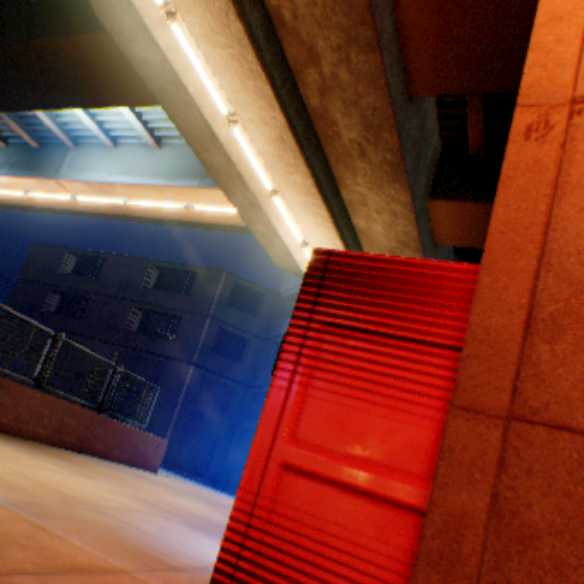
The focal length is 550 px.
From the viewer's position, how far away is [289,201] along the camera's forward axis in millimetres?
11575

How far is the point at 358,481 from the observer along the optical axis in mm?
2530

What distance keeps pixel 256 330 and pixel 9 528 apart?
30168 mm

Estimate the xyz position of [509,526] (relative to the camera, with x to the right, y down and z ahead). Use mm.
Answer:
(766, 860, 2176)

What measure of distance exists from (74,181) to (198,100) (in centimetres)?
963

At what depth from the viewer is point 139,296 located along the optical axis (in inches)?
1337

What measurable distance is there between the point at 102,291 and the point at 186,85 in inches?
1129

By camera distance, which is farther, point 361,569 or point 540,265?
point 540,265

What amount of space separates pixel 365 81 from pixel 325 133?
5.04 ft

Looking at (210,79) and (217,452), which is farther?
(217,452)

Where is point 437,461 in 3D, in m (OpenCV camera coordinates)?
(0.55, 0.68, 2.33)

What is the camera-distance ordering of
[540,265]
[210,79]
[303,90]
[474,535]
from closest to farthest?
[474,535], [540,265], [210,79], [303,90]

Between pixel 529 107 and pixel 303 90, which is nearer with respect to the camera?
pixel 529 107

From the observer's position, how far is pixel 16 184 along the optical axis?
732 inches

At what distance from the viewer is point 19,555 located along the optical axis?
8.54 feet

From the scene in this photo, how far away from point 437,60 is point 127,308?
28094mm

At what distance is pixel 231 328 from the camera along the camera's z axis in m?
32.5

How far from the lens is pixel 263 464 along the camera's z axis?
2.67 m

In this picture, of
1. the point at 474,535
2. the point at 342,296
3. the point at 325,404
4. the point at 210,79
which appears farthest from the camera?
the point at 210,79

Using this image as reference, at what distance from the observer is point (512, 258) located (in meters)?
2.59

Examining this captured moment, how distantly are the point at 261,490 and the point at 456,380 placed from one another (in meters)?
1.01

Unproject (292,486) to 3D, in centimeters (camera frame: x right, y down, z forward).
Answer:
(-1, 91, 259)

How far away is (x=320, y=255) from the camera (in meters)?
3.05
